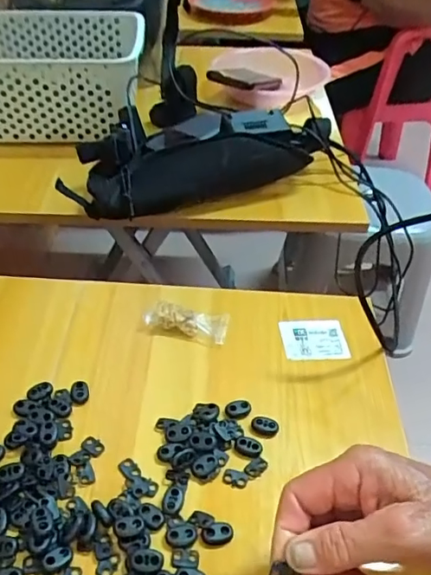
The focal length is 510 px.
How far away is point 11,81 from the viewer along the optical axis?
67.6 cm

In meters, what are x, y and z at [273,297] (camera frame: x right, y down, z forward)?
(0.058, 0.013, 0.528)

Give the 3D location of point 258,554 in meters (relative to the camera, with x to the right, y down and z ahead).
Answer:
(0.030, 0.182, 0.330)

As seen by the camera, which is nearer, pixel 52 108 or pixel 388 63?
pixel 52 108

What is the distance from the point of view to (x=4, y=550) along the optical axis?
0.31 meters

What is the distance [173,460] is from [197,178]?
363 millimetres

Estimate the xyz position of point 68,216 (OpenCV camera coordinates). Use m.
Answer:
(-0.177, -0.082, 0.625)

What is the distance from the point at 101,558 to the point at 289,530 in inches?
5.36

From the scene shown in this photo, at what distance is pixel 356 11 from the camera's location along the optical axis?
1.22m

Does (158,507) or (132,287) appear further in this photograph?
(132,287)

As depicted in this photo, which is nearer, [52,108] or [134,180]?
[134,180]

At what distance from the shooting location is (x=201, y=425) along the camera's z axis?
400mm

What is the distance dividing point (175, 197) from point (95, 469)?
350mm

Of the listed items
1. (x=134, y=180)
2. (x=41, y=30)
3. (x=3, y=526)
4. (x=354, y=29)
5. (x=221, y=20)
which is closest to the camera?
(x=3, y=526)

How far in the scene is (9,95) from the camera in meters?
0.69

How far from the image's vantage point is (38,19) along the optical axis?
795mm

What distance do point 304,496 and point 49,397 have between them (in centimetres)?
23.2

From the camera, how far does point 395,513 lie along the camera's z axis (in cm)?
24.9

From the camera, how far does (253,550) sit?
331 mm

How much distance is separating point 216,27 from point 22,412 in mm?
933

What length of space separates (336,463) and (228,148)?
429mm

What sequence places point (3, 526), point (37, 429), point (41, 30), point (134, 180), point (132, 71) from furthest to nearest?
point (41, 30) → point (132, 71) → point (134, 180) → point (37, 429) → point (3, 526)

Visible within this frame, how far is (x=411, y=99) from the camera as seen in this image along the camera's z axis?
1356 mm
